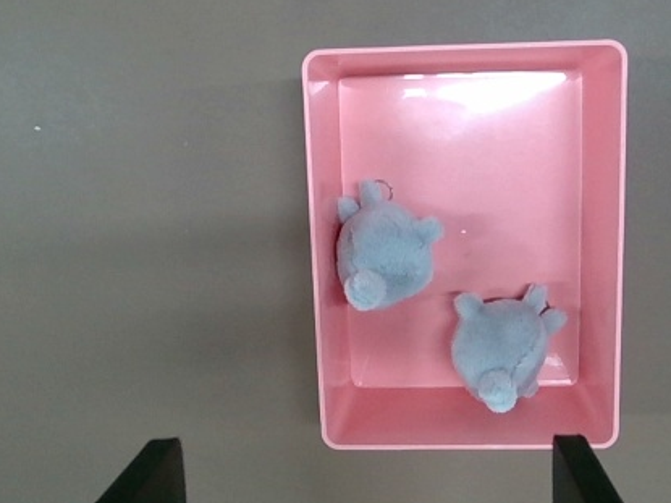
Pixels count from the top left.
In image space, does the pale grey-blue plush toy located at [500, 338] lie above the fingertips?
Yes.
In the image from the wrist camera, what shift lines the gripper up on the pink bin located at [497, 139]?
9.4 centimeters to the right and 8.4 centimeters up in the gripper frame.
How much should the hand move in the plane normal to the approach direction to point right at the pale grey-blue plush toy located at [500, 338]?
The in-plane displacement from the gripper axis to the pale grey-blue plush toy located at [500, 338] amounts to 9.1 centimeters to the right and 8.3 centimeters down.
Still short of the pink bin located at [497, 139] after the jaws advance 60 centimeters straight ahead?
no
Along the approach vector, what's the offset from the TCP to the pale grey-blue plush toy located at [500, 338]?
The pale grey-blue plush toy located at [500, 338]: 35.6 centimeters.
